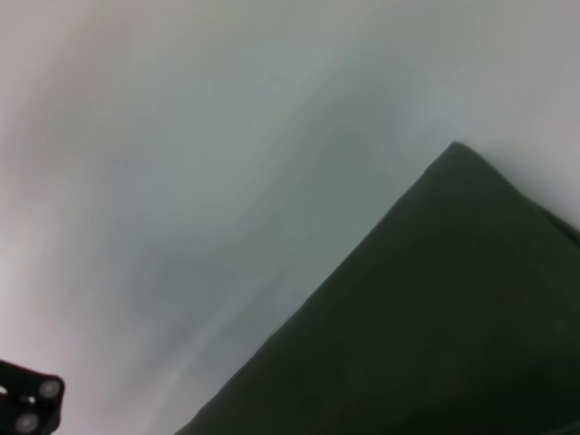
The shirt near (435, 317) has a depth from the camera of 23.1 cm.
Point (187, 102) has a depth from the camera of 30.7 cm.
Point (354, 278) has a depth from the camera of 24.6 cm.
